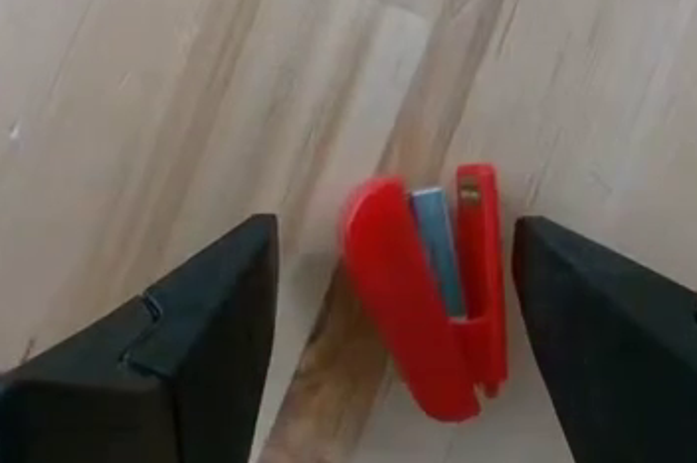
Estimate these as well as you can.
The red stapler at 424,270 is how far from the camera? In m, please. I'd say 0.104 m.
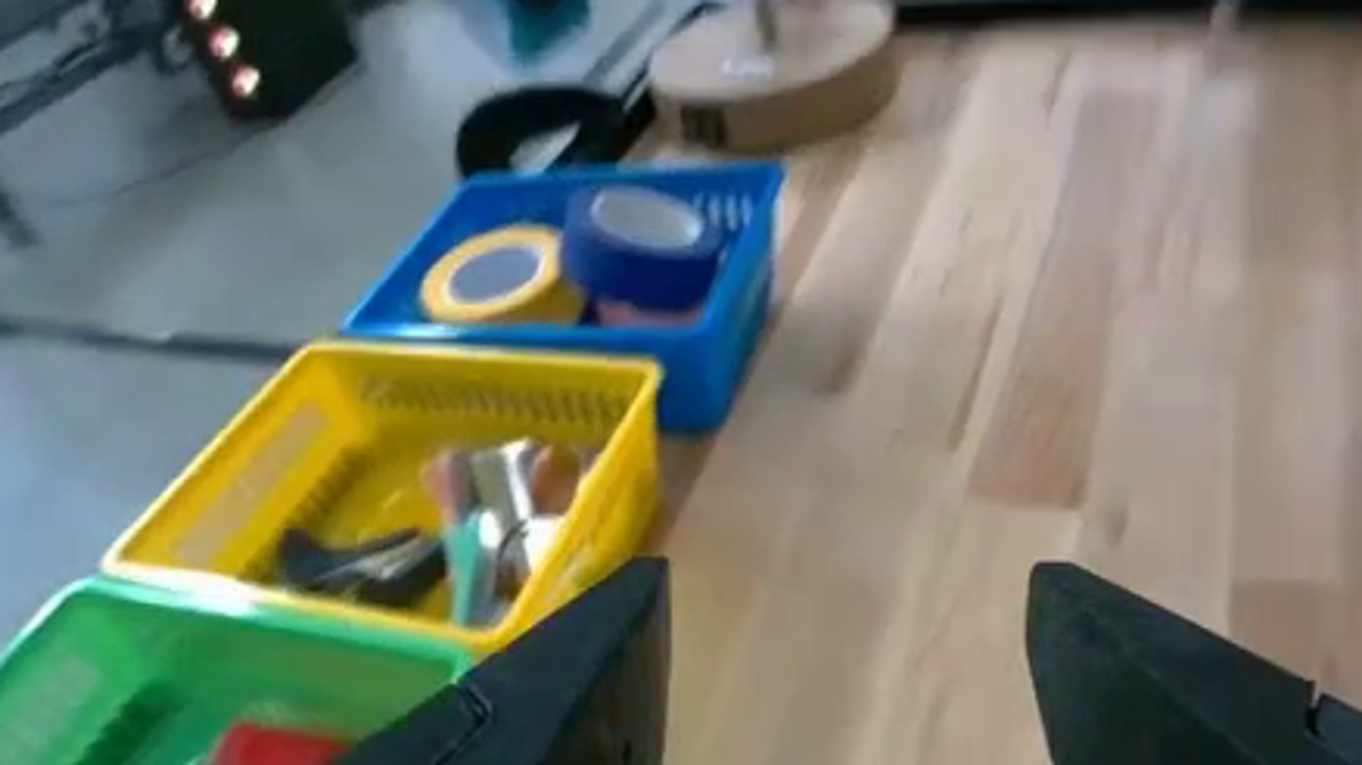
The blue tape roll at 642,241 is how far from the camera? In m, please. I'd say 0.380 m.
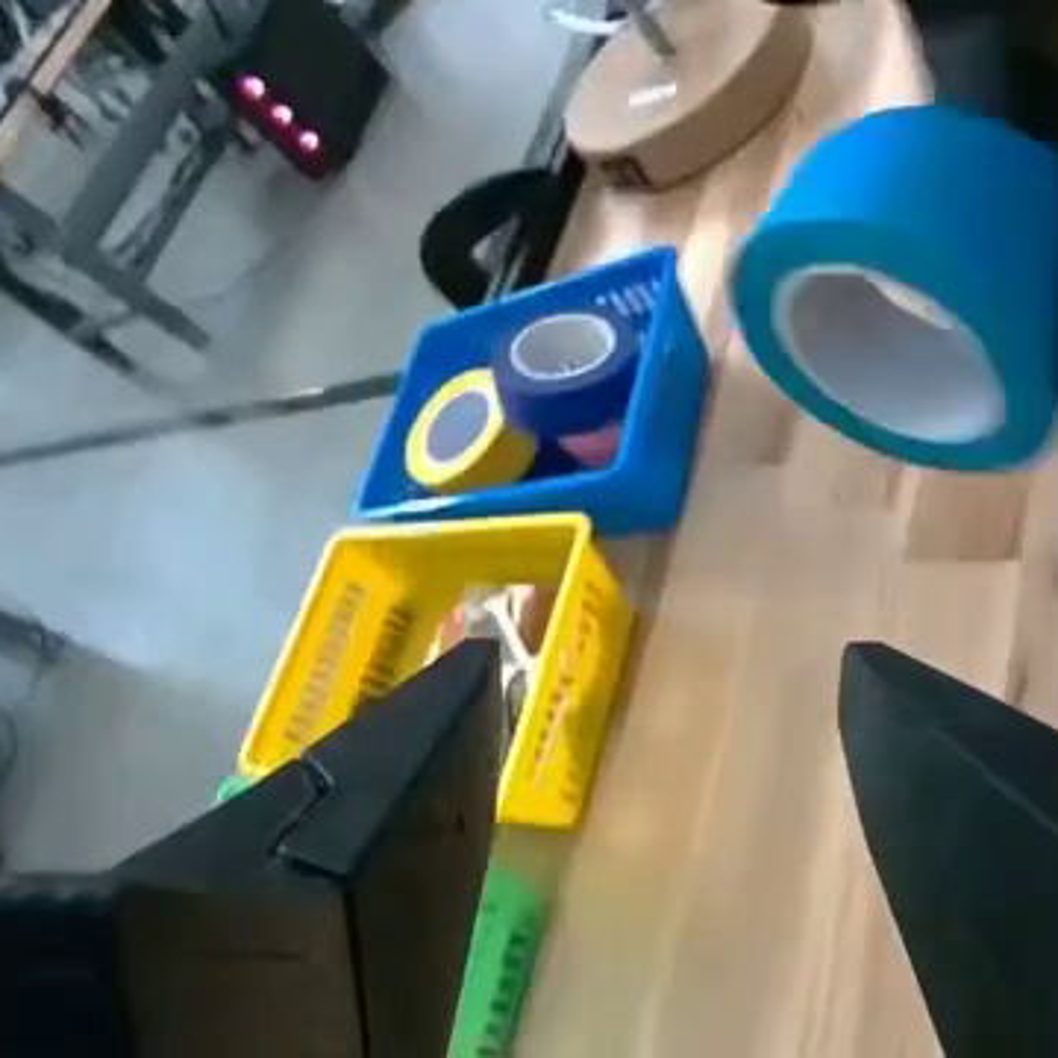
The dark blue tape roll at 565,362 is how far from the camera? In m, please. I'd say 0.402 m.
